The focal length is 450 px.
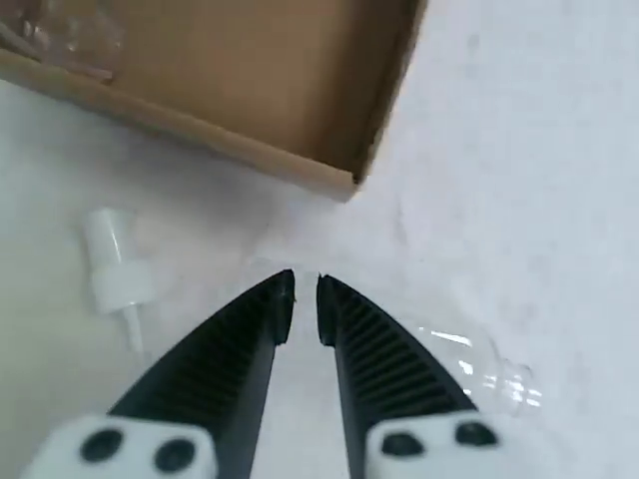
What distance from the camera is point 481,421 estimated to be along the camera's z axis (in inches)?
3.13

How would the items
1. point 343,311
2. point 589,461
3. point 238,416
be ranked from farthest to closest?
point 589,461 > point 343,311 > point 238,416

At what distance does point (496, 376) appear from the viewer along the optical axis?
0.620 feet

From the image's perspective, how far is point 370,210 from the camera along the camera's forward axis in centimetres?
19.4

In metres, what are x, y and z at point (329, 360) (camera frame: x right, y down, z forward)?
(0.000, 0.052, 0.192)

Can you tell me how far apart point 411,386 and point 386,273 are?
101 millimetres

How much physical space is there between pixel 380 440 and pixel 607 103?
18.3 centimetres

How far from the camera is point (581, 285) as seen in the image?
7.44 inches

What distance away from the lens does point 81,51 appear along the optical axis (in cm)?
19.4

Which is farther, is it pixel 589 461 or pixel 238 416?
pixel 589 461

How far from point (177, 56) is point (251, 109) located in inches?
1.57

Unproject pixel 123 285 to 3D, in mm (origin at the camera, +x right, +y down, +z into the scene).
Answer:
(-89, 20, 195)

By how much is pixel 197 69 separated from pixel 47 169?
0.259 feet

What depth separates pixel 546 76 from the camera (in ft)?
0.63

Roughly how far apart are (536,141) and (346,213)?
86mm

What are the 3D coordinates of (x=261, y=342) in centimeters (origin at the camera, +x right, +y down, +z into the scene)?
(-1.7, 2.5, 11.0)

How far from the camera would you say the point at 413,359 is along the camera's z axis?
0.10 meters

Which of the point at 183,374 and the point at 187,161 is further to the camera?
the point at 187,161

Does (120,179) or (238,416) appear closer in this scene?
(238,416)

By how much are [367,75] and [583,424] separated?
17.2 centimetres

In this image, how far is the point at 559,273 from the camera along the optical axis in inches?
7.46

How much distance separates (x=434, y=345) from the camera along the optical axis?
0.19 m

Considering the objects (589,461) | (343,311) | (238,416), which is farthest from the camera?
(589,461)
